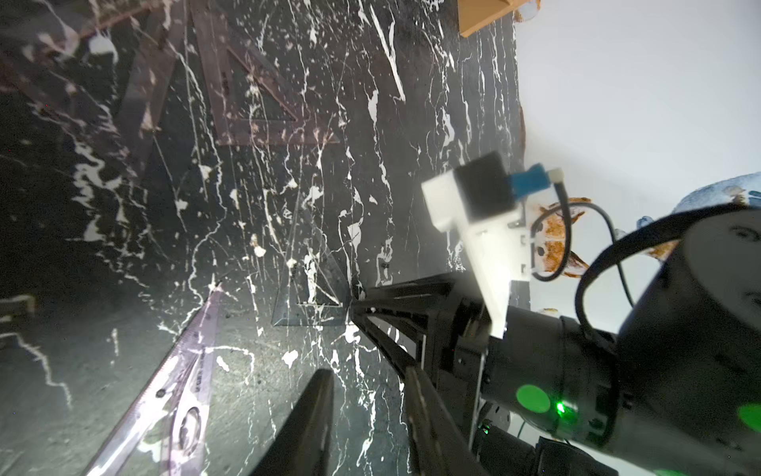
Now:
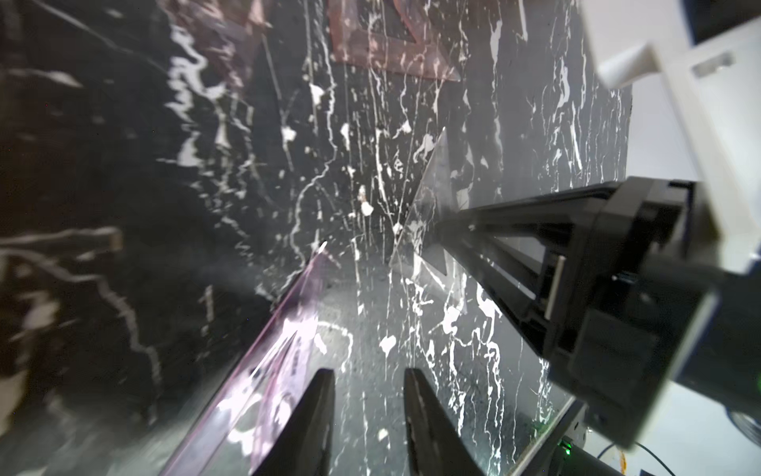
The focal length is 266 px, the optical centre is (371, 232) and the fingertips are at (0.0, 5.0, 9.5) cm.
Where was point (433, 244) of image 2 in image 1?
[328, 271]
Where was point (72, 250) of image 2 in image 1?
out of view
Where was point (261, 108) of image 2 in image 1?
[155, 189]
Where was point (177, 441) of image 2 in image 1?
[90, 456]
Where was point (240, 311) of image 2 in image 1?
[144, 346]
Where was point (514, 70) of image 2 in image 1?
[394, 125]
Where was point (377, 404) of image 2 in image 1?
[284, 409]
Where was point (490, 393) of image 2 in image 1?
[401, 389]
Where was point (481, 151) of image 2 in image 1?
[368, 191]
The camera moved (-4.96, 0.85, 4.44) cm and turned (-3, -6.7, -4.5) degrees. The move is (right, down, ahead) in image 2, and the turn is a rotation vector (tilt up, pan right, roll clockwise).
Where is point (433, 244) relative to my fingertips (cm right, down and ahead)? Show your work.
Match in image 1: (328, 271)
Lens distortion: small
Corrected for the turn = (328, 271) rotated by (3, 6.7, 4.5) degrees = (357, 254)
Shift in x = 357 − 433 = -76 px
Pixels from centre = 357 − 371 = -14 px
Depth = (focal length × move right − pixels from centre × move ahead) ÷ shift = (266 × (-4.96) − (-14) × 4.44) ÷ (-76) = (-1319.36 − (-62.16)) ÷ (-76) = -1257.2 ÷ (-76) = 16.5 cm
Right of the camera = (x − centre x) × depth ÷ focal length = (433 − 371) × 16.5 ÷ 266 = 3.8 cm
Down from the camera = (y − centre y) × depth ÷ focal length = (244 − 232) × 16.5 ÷ 266 = 0.7 cm
Offset = (right, down, depth) − fingertips = (3.8, 0.7, 16.5) − (0.0, 5.0, 9.5) = (3.8, -4.3, 7.0) cm
Between the fingers? no
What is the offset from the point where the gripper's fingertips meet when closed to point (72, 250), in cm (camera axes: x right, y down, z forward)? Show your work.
Match in image 1: out of view, so can't triangulate
Depth by eye ≈ 7.6 cm
Right of the camera = (x − centre x) × depth ÷ focal length = (72 − 371) × 7.6 ÷ 266 = -8.5 cm
Down from the camera = (y − centre y) × depth ÷ focal length = (250 − 232) × 7.6 ÷ 266 = 0.5 cm
Offset = (right, down, depth) − fingertips = (-8.5, 0.5, 7.6) − (0.0, 5.0, 9.5) = (-8.5, -4.5, -1.9) cm
Between the fingers? no
